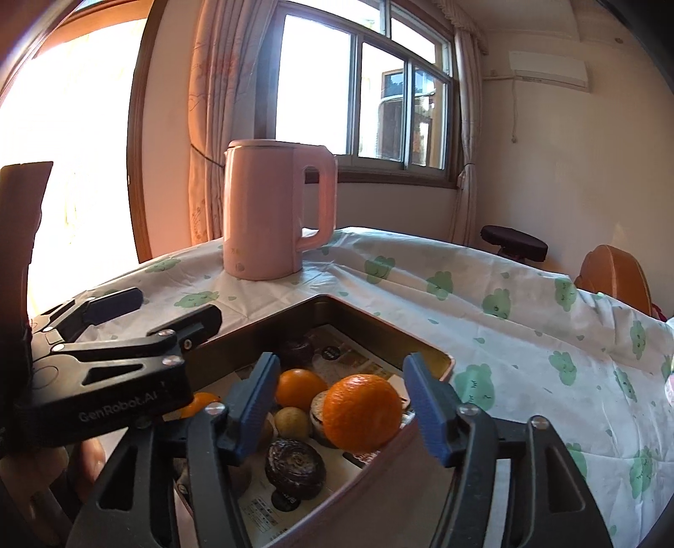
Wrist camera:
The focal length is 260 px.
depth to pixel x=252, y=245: 14.6 inches.
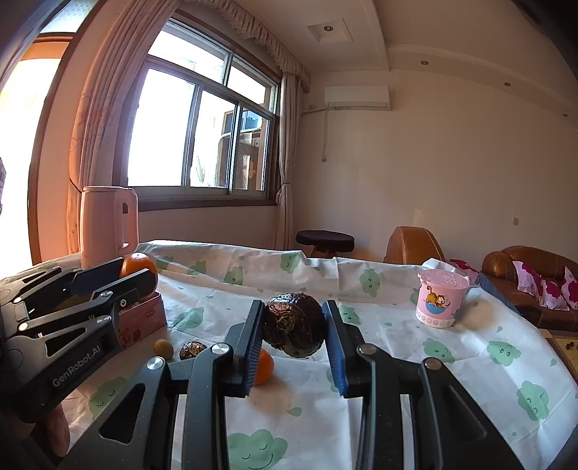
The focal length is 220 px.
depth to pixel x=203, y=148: 62.1 inches.
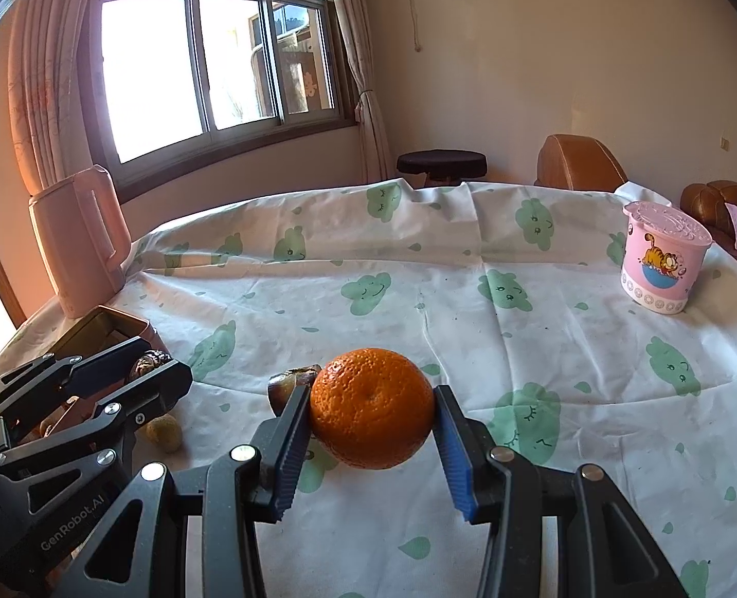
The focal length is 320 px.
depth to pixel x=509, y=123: 73.0 inches.
